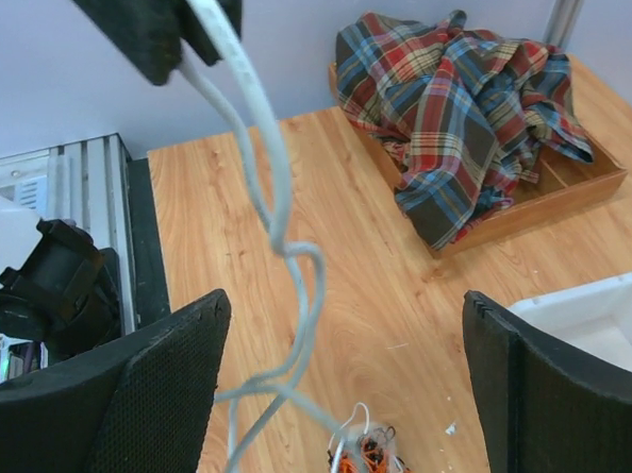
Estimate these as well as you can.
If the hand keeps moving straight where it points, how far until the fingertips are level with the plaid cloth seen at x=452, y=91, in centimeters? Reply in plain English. Counting only the direction the gripper points, the plaid cloth seen at x=452, y=91 is ahead of the jaw tips by 34.1 centimeters.
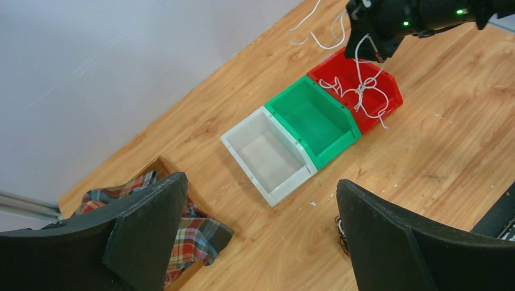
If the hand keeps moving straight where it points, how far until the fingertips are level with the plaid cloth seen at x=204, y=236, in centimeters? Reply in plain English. Counting only the direction the gripper points, the plaid cloth seen at x=204, y=236 is ahead of the jaw tips by 9.0 centimeters.
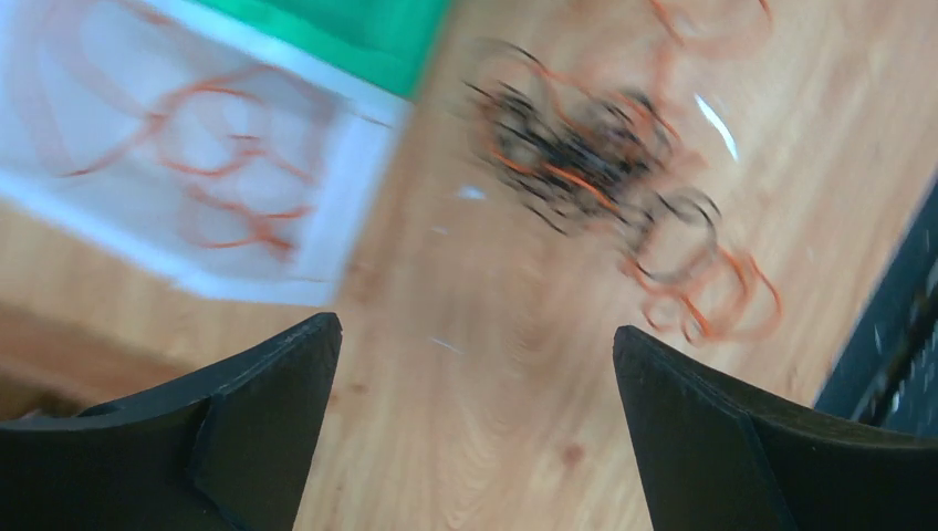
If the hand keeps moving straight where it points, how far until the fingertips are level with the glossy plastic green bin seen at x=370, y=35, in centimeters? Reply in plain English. Counting only the direction the gripper points, the glossy plastic green bin seen at x=370, y=35 is ahead of the jaw tips by 14.0 centimeters.
